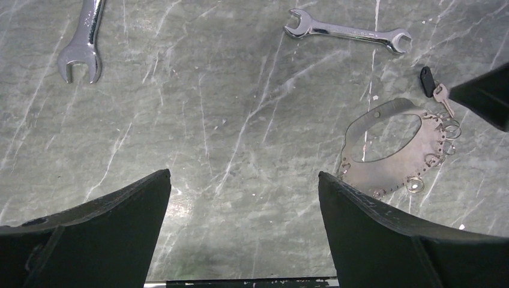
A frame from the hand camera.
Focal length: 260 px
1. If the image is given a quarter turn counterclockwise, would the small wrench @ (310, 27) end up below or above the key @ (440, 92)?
below
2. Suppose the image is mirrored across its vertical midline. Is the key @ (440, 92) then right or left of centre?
left
